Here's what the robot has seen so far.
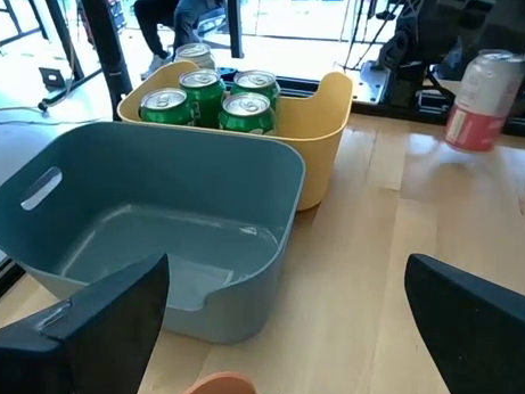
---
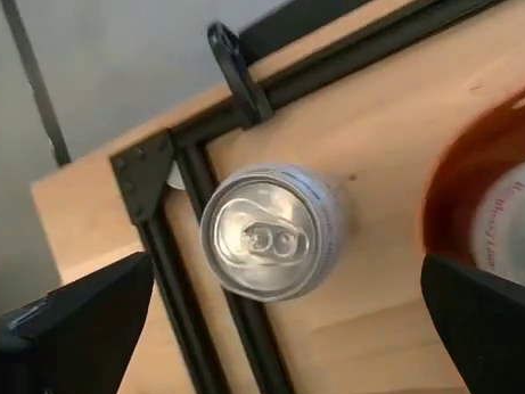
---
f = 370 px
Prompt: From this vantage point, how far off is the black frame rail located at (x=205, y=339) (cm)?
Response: 30.4 centimetres.

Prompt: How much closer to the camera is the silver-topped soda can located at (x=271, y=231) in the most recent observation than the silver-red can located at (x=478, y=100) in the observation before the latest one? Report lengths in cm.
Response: 32.0 centimetres.

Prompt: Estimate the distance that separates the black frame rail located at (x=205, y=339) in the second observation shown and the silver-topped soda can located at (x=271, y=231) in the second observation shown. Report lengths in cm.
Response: 19.3 centimetres.

